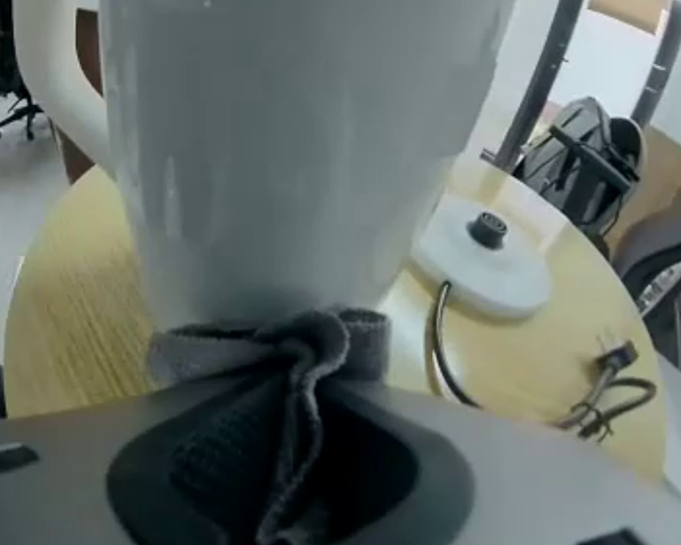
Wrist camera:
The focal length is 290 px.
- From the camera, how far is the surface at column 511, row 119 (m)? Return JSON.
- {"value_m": 2.099}
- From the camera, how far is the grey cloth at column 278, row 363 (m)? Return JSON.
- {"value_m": 0.101}
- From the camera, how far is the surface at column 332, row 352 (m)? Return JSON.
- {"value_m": 0.099}
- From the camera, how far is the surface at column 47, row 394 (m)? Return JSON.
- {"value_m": 0.092}
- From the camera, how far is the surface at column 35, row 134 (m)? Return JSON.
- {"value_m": 1.266}
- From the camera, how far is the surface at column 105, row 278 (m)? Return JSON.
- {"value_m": 0.139}
